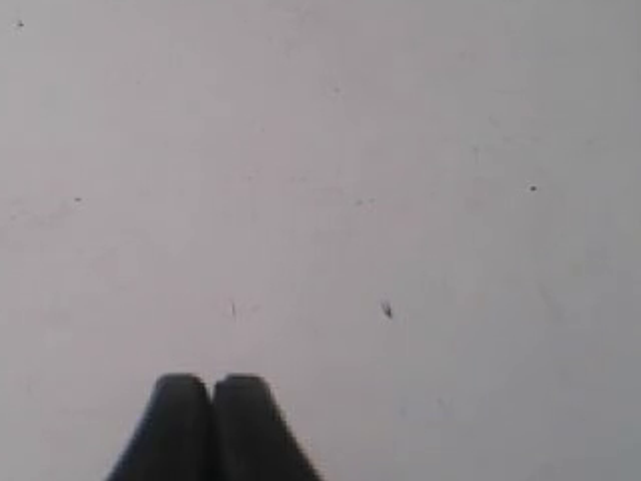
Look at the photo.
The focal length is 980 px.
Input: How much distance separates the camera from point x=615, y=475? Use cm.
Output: About 24.5 centimeters.
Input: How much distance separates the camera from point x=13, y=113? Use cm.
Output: About 27.6 centimeters.
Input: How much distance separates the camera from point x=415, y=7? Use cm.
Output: About 34.0 centimeters.
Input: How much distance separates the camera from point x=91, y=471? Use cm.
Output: About 21.7 centimeters.
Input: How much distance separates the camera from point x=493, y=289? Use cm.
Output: About 27.2 centimeters.
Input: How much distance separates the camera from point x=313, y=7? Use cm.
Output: About 32.9 centimeters.
